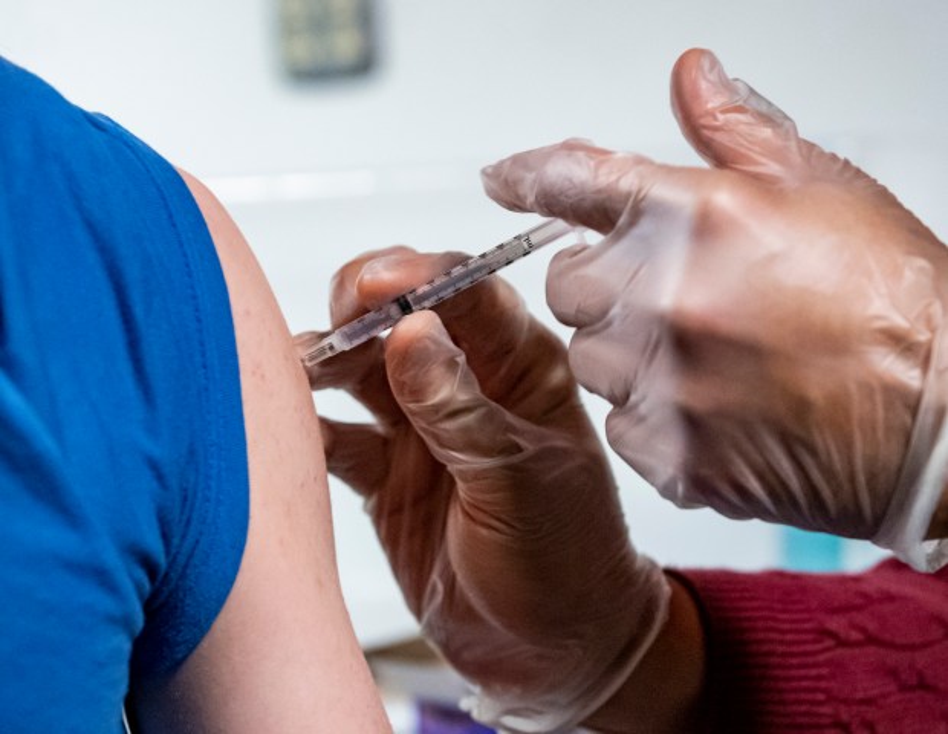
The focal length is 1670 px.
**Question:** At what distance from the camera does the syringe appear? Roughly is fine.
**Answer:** about 54 cm

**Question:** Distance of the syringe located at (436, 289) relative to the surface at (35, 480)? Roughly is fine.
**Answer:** about 17 cm

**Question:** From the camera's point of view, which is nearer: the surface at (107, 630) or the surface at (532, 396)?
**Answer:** the surface at (107, 630)

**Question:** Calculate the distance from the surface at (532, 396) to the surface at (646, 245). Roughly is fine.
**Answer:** about 12 cm

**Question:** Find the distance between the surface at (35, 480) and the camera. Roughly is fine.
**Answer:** about 40 cm

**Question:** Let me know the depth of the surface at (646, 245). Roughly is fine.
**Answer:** about 49 cm

